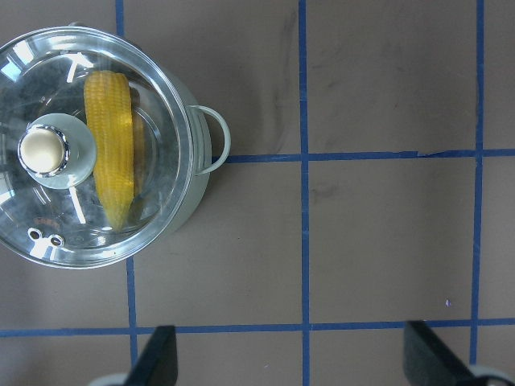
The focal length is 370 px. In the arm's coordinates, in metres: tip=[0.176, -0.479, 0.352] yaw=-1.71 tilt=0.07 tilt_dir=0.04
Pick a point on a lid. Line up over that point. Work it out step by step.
Lid: pixel (88, 195)
Where the gripper would land: (272, 228)
Offset right in the picture: about -0.191 m
Offset up in the picture: about 0.054 m
Picture right, in the arm's axes = (cos(yaw), sin(yaw)) = (cos(-1.71), sin(-1.71)) = (-0.139, -0.990)
Picture up, in the arm's axes = (-sin(yaw), cos(yaw)) = (0.990, -0.139)
Move = offset right * picture right + offset up * picture up = -0.191 * (-0.139, -0.990) + 0.054 * (0.990, -0.139) = (0.080, 0.182) m
New position = tip + move = (0.176, -0.479) + (0.080, 0.182) = (0.256, -0.297) m
Distance to move = sqrt(0.080^2 + 0.182^2) = 0.199 m
Lined up before the move (within 0.02 m)? 0.199 >= 0.02, so no
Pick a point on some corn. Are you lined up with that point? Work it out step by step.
Corn: pixel (106, 88)
Where the gripper would land: (272, 228)
Offset right in the picture: about -0.170 m
Offset up in the picture: about 0.164 m
Picture right, in the arm's axes = (cos(yaw), sin(yaw)) = (cos(-1.71), sin(-1.71)) = (-0.139, -0.990)
Picture up, in the arm's axes = (-sin(yaw), cos(yaw)) = (0.990, -0.139)
Move = offset right * picture right + offset up * picture up = -0.170 * (-0.139, -0.990) + 0.164 * (0.990, -0.139) = (0.186, 0.146) m
New position = tip + move = (0.176, -0.479) + (0.186, 0.146) = (0.362, -0.333) m
Distance to move = sqrt(0.186^2 + 0.146^2) = 0.236 m
Lined up (within 0.02 m)? 0.236 >= 0.02, so no
